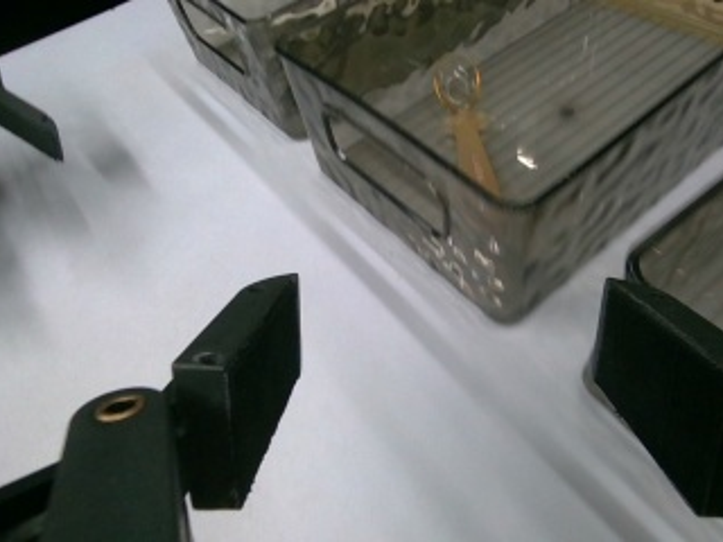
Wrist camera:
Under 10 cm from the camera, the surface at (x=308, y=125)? no
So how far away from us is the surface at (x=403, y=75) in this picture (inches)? roughly 12.1 in
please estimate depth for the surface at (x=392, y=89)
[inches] roughly 12.2 in
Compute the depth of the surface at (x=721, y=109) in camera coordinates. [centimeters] roughly 20.6 cm
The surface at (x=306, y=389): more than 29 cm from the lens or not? no
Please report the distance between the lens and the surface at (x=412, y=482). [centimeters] roughly 17.9 cm
